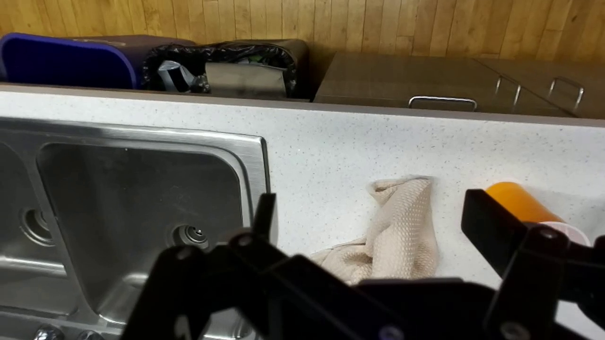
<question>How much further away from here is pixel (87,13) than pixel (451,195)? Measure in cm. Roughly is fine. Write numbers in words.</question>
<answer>Eighty-six centimetres.</answer>
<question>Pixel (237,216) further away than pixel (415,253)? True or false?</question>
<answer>True.</answer>
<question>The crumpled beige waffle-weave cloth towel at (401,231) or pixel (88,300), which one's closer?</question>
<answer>The crumpled beige waffle-weave cloth towel at (401,231).</answer>
